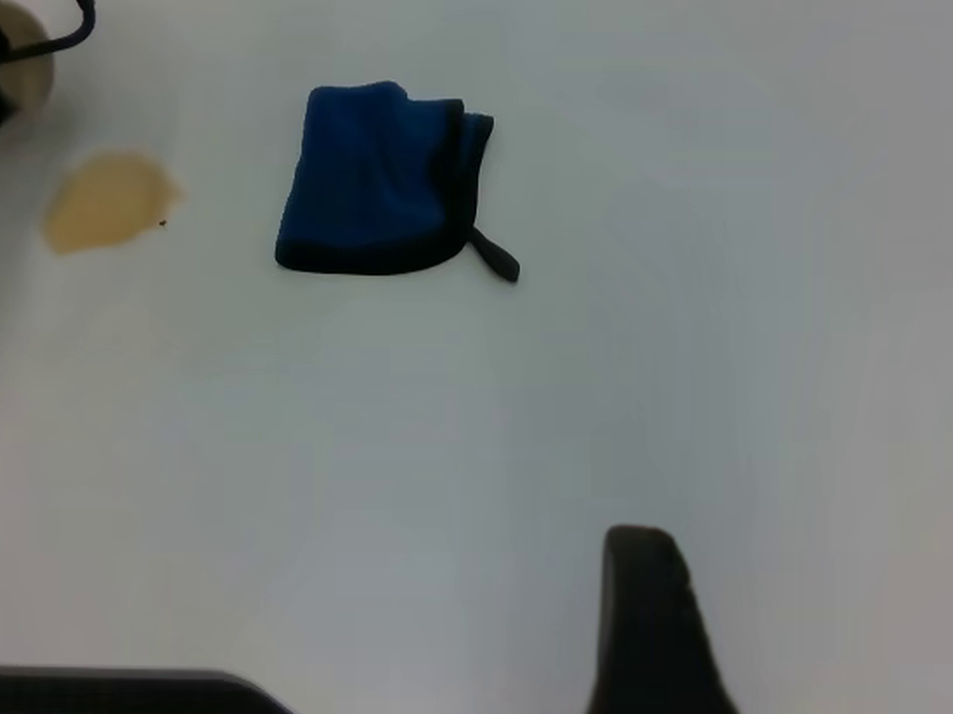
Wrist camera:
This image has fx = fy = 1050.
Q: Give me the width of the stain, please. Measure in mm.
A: 76
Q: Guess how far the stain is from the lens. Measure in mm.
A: 602
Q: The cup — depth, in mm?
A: 598
